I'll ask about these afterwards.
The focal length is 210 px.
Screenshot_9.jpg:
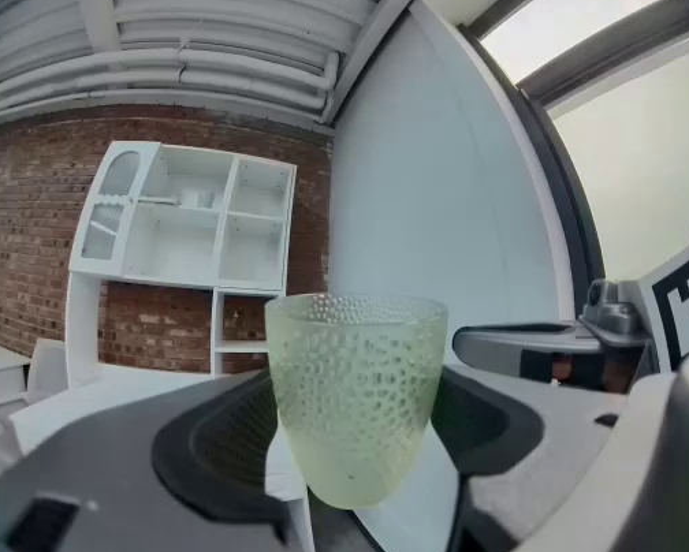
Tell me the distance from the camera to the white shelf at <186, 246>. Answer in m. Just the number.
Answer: 0.896
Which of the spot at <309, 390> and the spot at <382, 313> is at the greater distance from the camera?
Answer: spot at <382, 313>
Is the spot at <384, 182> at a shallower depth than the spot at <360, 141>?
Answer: yes
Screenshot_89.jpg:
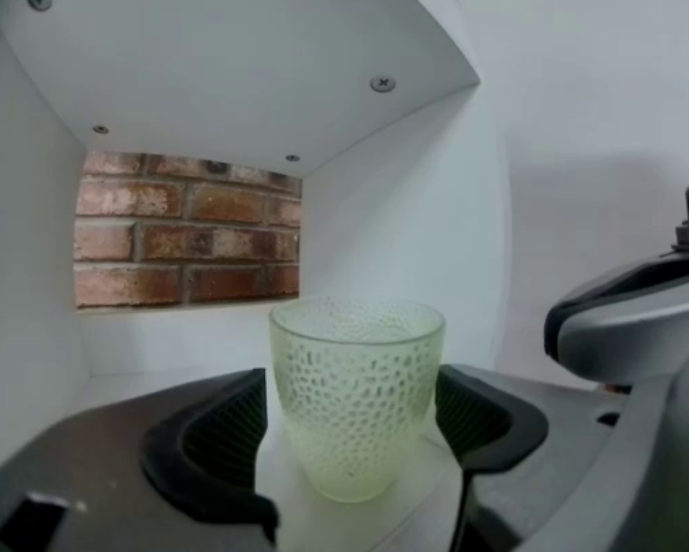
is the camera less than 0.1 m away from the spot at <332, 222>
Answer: no
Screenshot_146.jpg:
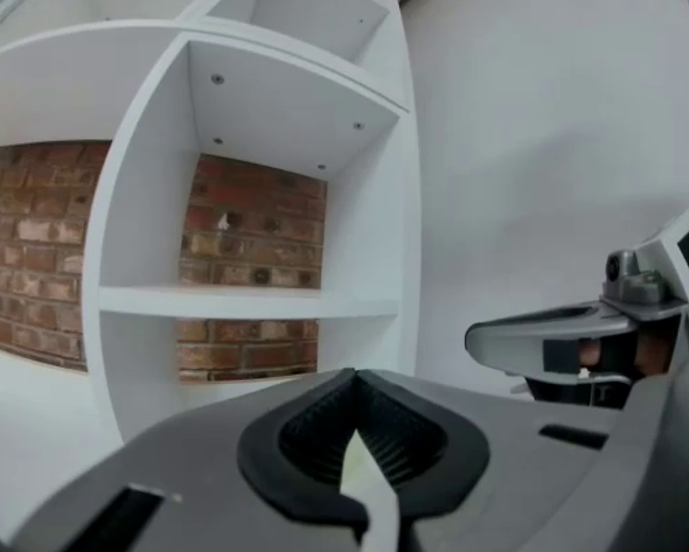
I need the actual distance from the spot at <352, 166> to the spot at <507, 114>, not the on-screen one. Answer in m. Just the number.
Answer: 0.451
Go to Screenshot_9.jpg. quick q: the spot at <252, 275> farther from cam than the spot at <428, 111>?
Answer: yes
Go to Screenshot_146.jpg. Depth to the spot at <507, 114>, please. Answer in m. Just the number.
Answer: 0.348
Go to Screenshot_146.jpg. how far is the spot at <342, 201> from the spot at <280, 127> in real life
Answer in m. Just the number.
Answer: 0.164
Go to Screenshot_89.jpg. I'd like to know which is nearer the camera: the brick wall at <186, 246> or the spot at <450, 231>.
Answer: spot at <450, 231>
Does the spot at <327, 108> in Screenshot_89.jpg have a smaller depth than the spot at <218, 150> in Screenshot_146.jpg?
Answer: yes
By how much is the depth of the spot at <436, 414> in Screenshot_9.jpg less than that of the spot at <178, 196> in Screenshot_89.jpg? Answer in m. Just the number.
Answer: 0.150
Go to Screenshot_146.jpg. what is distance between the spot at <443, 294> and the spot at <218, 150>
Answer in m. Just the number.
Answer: 0.614
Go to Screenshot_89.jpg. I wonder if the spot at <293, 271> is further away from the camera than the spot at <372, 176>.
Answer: yes
